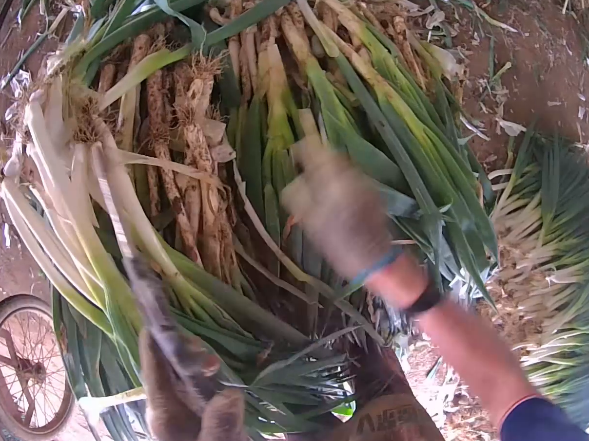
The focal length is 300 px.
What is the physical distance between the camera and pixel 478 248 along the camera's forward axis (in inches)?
21.44

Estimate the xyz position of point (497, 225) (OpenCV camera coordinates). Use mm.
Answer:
(962, 28, 1189)

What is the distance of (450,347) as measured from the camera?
28.6 cm

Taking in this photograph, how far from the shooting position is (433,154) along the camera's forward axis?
1.721 ft

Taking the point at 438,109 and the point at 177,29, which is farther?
the point at 438,109

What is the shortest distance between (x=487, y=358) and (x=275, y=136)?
49.3 cm

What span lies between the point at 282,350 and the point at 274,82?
21.02 inches

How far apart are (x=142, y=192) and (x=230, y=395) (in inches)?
16.05

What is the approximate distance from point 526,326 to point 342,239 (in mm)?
1308

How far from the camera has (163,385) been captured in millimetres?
197

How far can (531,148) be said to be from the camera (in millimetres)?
1162

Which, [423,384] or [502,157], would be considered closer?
[502,157]

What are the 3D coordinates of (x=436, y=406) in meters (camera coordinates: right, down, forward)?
(0.849, 1.143, 1.409)

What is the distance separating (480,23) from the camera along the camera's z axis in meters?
1.081

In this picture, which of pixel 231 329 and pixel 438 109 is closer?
pixel 231 329

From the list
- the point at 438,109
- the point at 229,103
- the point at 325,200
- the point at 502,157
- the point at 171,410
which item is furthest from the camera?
the point at 502,157

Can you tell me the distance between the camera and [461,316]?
278mm

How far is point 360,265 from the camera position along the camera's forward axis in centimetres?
30.9

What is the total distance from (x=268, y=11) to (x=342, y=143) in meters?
0.328

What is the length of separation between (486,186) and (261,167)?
640mm

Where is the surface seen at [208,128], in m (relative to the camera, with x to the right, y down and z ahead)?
(-0.143, -0.151, 0.465)

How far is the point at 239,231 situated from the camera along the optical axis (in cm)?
59.4

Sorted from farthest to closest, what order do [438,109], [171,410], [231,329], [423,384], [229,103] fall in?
[423,384], [438,109], [229,103], [231,329], [171,410]
